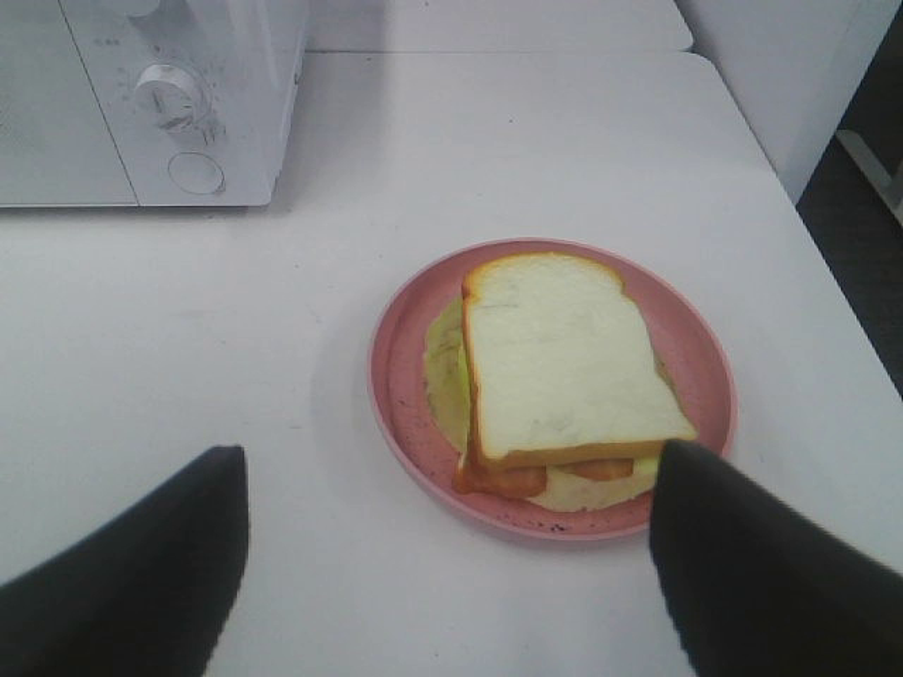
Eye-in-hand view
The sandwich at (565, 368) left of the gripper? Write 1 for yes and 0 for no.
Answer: 0
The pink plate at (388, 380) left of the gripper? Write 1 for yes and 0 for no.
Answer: 1
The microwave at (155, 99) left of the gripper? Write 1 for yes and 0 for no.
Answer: 1
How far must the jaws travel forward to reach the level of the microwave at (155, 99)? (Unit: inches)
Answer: 13.6
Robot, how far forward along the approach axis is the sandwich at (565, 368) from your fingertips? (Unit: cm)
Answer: 23.8
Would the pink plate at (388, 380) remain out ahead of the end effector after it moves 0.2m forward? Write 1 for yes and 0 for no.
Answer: 1
